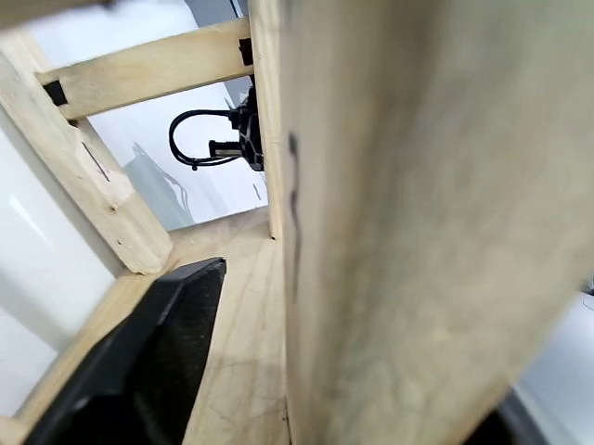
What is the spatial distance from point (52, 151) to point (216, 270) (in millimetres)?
150

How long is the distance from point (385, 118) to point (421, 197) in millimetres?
12

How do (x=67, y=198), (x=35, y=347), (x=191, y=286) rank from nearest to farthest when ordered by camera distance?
1. (x=191, y=286)
2. (x=35, y=347)
3. (x=67, y=198)

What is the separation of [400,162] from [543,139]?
0.019m

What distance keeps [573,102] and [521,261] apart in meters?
0.024

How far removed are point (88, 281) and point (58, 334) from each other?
0.128ft

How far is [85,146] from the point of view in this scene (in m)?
0.173

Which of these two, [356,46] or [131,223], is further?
[131,223]

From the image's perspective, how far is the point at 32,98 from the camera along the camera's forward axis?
15.3 centimetres

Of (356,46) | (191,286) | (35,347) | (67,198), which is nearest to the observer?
(356,46)

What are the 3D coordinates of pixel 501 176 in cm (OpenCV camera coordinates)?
(2.8, -0.9, 3.9)

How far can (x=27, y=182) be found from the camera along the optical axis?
0.160m

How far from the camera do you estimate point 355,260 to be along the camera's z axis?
0.132ft

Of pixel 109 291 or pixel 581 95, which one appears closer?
pixel 581 95

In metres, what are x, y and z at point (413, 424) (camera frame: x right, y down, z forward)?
(0.020, 0.031, 0.048)

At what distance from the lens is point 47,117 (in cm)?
15.8

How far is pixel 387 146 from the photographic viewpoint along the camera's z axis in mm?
39

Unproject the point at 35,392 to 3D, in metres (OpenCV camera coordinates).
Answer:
(-0.119, 0.068, 0.127)

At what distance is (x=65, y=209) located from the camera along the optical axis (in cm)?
18.0

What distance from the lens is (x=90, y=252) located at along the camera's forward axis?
18.8 centimetres

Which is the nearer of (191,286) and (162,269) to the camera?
(191,286)

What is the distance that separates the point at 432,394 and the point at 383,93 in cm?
4.8

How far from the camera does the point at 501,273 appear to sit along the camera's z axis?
44 mm
